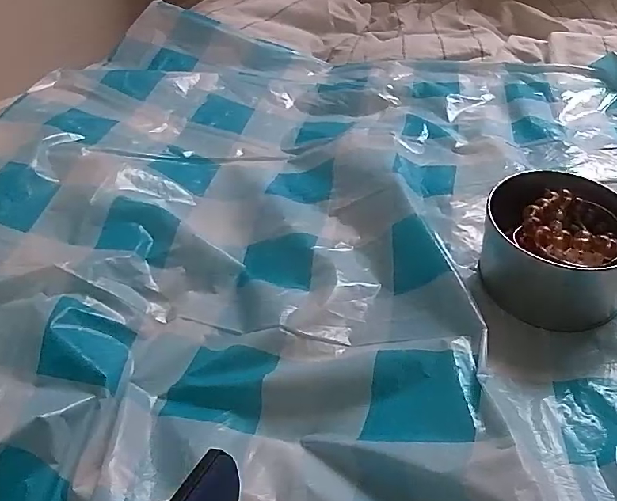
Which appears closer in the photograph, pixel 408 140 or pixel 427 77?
pixel 408 140

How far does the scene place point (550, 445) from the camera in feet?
0.607

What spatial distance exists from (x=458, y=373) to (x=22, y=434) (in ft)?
0.758

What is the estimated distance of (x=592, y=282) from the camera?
0.225m

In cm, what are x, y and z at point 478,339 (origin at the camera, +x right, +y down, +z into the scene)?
(8.6, 4.5, 23.6)

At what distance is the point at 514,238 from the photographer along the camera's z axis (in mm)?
274

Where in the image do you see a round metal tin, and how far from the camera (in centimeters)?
(561, 262), 24.2 centimeters

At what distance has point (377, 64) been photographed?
62.0 cm

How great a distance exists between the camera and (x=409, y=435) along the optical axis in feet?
0.677

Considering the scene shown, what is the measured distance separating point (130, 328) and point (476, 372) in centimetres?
20.9

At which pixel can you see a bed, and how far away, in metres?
(593,16), 0.724 metres

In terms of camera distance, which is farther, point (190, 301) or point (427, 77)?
point (427, 77)

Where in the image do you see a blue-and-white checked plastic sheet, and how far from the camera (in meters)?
[276, 357], 0.267 meters

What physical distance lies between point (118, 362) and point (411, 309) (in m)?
0.177

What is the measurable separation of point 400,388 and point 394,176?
0.178 m

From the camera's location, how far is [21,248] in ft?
0.970

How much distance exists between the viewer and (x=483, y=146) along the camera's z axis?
41.2cm

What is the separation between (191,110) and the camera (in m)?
0.494

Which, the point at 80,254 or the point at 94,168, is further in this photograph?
the point at 94,168

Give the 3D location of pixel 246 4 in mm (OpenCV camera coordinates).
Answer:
(-112, -372, 675)
